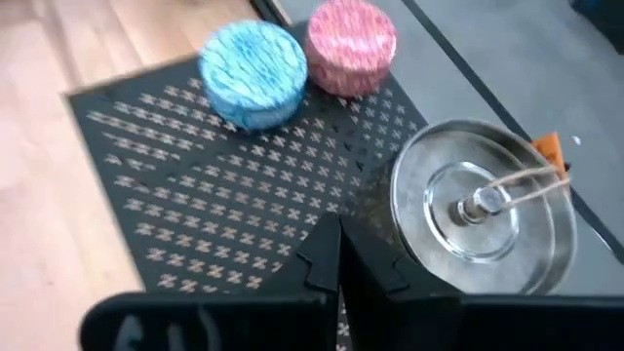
distance from camera to the point at x=218, y=62:
180 mm
farther one between the point at x=366, y=86 and the point at x=93, y=188:
the point at x=93, y=188
z offset the point at x=425, y=34 from the point at x=179, y=76:
1406 mm
range to the point at x=247, y=69:
182 mm
